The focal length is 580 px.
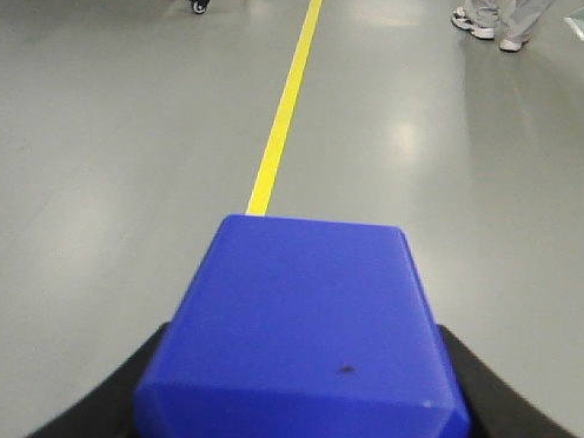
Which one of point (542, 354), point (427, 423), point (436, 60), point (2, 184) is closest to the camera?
point (427, 423)

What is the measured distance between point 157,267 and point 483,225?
3.015 feet

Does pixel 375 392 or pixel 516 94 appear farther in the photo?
pixel 516 94

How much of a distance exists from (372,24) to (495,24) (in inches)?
21.54

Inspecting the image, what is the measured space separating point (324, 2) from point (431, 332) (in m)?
2.97

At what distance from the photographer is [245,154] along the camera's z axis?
1.88 metres

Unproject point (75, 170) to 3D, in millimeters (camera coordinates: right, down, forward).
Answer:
(-651, -148, 1780)

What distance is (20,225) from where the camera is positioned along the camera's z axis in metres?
1.59

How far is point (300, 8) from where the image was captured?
9.173 feet

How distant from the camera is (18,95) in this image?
208.4 cm

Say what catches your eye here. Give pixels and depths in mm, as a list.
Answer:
- bright-blue plastic block [300, 312]: 99 mm

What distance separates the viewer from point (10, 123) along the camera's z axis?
1.95 meters

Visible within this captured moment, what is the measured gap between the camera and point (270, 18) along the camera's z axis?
2.69m

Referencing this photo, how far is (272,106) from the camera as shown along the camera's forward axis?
2.11 metres

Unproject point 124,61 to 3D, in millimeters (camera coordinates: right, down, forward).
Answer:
(-656, -616, 2308)

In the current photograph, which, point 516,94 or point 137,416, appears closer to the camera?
point 137,416

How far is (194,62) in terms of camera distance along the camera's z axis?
233.6cm

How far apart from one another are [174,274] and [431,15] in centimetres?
200.1
